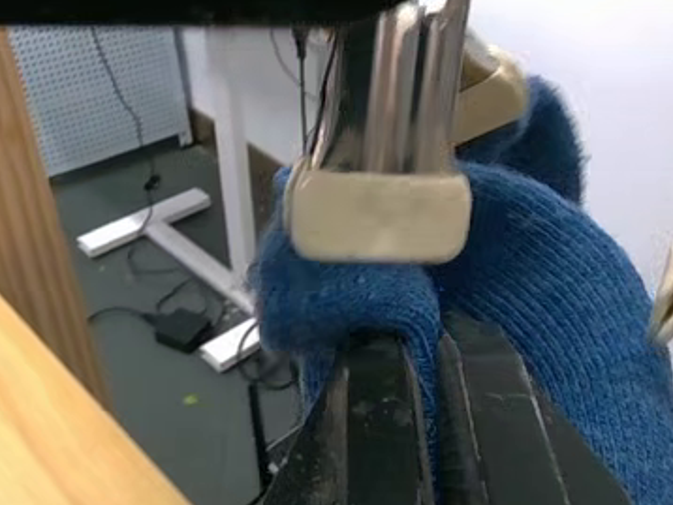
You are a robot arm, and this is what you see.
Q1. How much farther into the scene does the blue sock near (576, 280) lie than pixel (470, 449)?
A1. 1.6 inches more distance.

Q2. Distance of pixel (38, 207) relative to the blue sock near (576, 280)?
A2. My estimate is 15.1 inches.

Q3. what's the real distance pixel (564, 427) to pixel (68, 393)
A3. They're about 11.6 inches apart.

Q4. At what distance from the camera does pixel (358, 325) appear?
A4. 3.4 inches.

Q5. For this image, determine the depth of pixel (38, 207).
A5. About 16.8 inches.

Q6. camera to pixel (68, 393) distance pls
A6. Close to 12.8 inches.

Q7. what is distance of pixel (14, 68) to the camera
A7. Around 15.5 inches.

